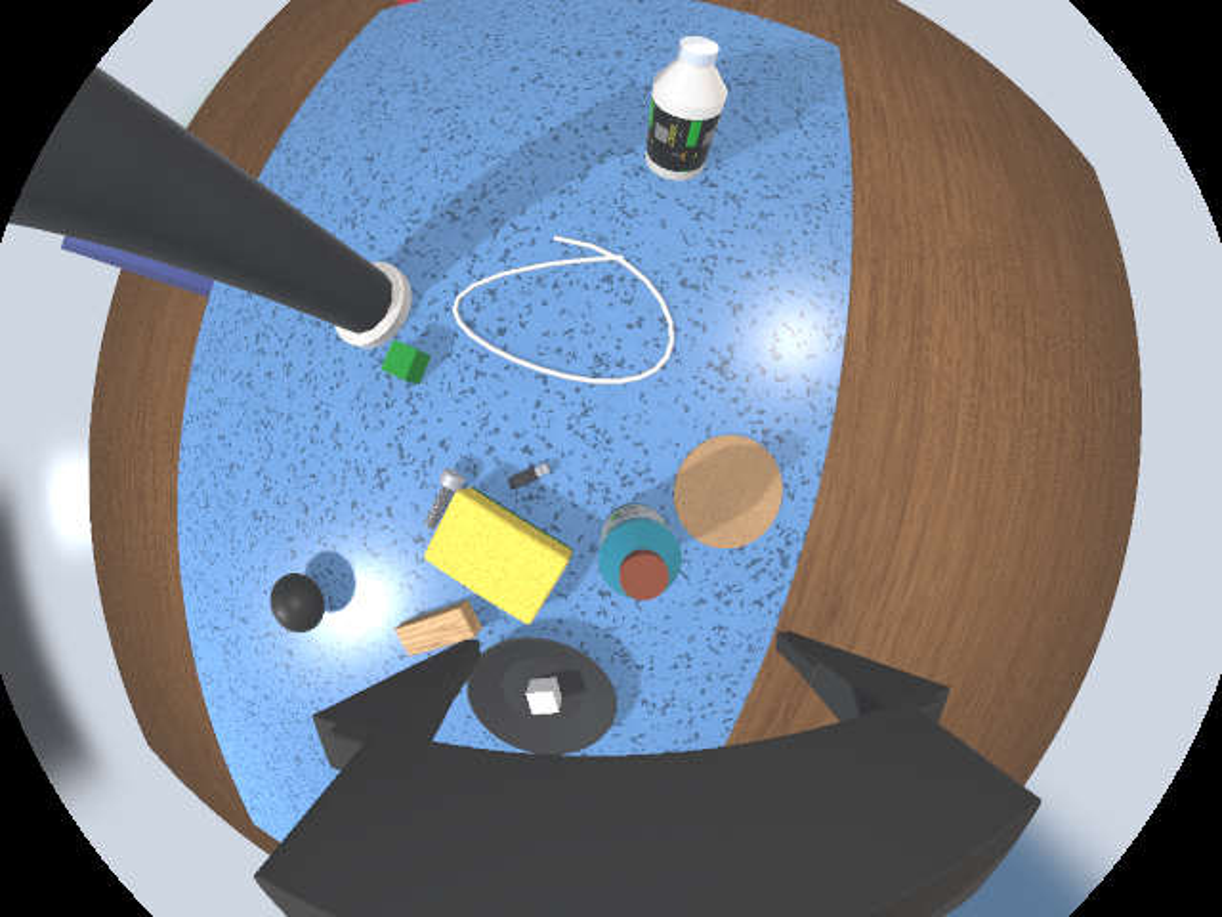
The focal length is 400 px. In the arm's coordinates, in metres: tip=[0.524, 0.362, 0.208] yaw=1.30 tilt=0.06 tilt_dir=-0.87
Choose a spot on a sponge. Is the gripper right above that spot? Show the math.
Sponge: pixel (497, 554)
Spot straight below the gripper: (622, 548)
Offset right in the picture: about -0.103 m
Offset up in the picture: about -0.025 m
Picture right, in the arm's axes = (cos(yaw), sin(yaw)) = (cos(1.30), sin(1.30)) = (0.267, 0.964)
Picture up, in the arm's axes = (-sin(yaw), cos(yaw)) = (-0.964, 0.267)
Move = offset right * picture right + offset up * picture up = -0.103 * (0.267, 0.964) + (-0.025) * (-0.964, 0.267) = (-0.003, -0.106) m
Goal = tip + move = (0.524, 0.362) + (-0.003, -0.106) = (0.521, 0.256) m
Length of the move = sqrt((-0.003)^2 + (-0.106)^2) = 0.106 m
Lined up (within 0.02 m)? 0.106 >= 0.02, so no
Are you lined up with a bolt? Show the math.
Bolt: pixel (443, 497)
Spot straight below the gripper: (622, 548)
Offset right in the picture: about -0.159 m
Offset up in the picture: about 0.019 m
Picture right, in the arm's axes = (cos(yaw), sin(yaw)) = (cos(1.30), sin(1.30)) = (0.267, 0.964)
Picture up, in the arm's axes = (-sin(yaw), cos(yaw)) = (-0.964, 0.267)
Move = offset right * picture right + offset up * picture up = -0.159 * (0.267, 0.964) + 0.019 * (-0.964, 0.267) = (-0.061, -0.148) m
Goal = tip + move = (0.524, 0.362) + (-0.061, -0.148) = (0.463, 0.214) m
Length of the move = sqrt((-0.061)^2 + (-0.148)^2) = 0.160 m
Lined up (within 0.02 m)? 0.160 >= 0.02, so no
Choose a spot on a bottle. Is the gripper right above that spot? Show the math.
Bottle: pixel (640, 541)
Spot straight below the gripper: (622, 548)
Offset right in the picture: about 0.011 m
Offset up in the picture: about 0.005 m
Picture right, in the arm's axes = (cos(yaw), sin(yaw)) = (cos(1.30), sin(1.30)) = (0.267, 0.964)
Picture up, in the arm's axes = (-sin(yaw), cos(yaw)) = (-0.964, 0.267)
Move = offset right * picture right + offset up * picture up = 0.011 * (0.267, 0.964) + 0.005 * (-0.964, 0.267) = (-0.002, 0.012) m
Goal = tip + move = (0.524, 0.362) + (-0.002, 0.012) = (0.522, 0.374) m
Length of the move = sqrt((-0.002)^2 + 0.012^2) = 0.012 m
Lined up (within 0.02 m)? 0.012 < 0.02, so yes
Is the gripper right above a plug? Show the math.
Plug: pixel (527, 476)
Spot straight below the gripper: (622, 548)
Offset right in the picture: about -0.080 m
Offset up in the picture: about 0.039 m
Picture right, in the arm's axes = (cos(yaw), sin(yaw)) = (cos(1.30), sin(1.30)) = (0.267, 0.964)
Picture up, in the arm's axes = (-sin(yaw), cos(yaw)) = (-0.964, 0.267)
Move = offset right * picture right + offset up * picture up = -0.080 * (0.267, 0.964) + 0.039 * (-0.964, 0.267) = (-0.059, -0.067) m
Goal = tip + move = (0.524, 0.362) + (-0.059, -0.067) = (0.465, 0.295) m
Length of the move = sqrt((-0.059)^2 + (-0.067)^2) = 0.089 m
Lined up (within 0.02 m)? 0.089 >= 0.02, so no
